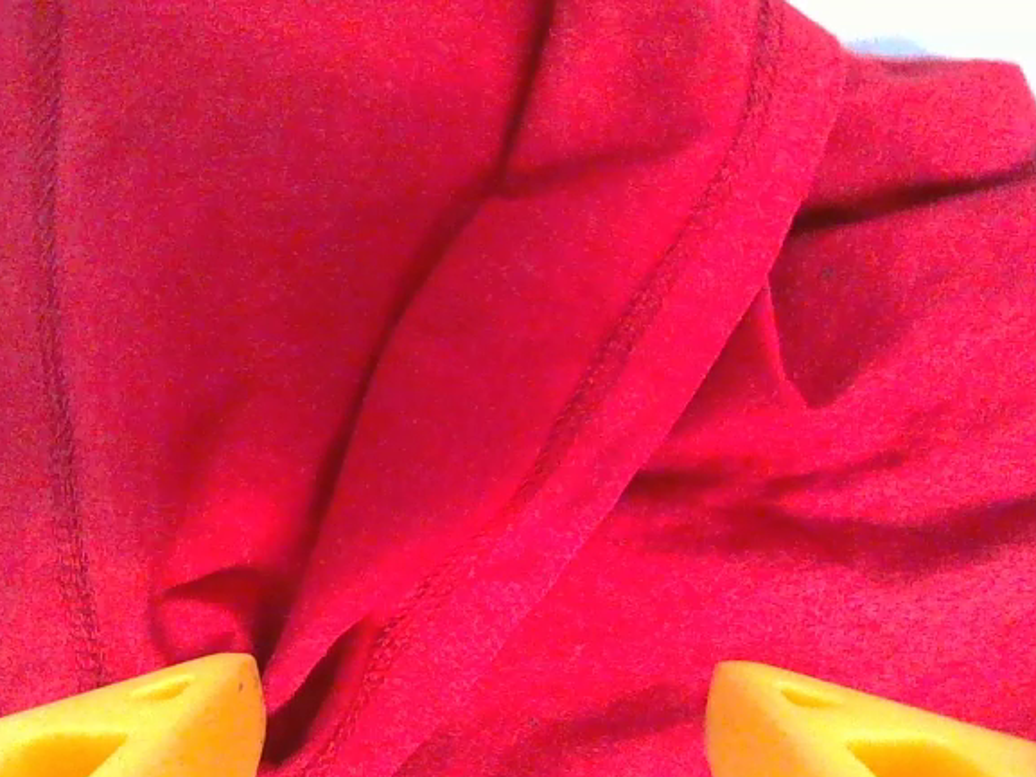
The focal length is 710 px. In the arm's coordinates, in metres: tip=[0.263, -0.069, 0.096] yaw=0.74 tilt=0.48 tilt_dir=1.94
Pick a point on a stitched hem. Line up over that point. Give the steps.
Stitched hem: at (631, 338)
Spot straight below the gripper: (435, 595)
Error right in the picture ≈ 0.041 m
Error up in the picture ≈ 0.055 m
Picture right, in the arm's axes = (cos(yaw), sin(yaw)) = (cos(0.74), sin(0.74)) = (0.738, 0.674)
Picture up, in the arm's axes = (-sin(yaw), cos(yaw)) = (-0.674, 0.738)
Move = error right × picture right + error up × picture up = 0.041 × (0.738, 0.674) + 0.055 × (-0.674, 0.738) = (-0.007, 0.068) m
Goal = tip + move = (0.263, -0.069) + (-0.007, 0.068) = (0.256, -0.001) m
Length of the move = √((-0.007)² + 0.068²) = 0.068 m
Lined up already (within 0.02 m)? 0.068 ≥ 0.02, so no
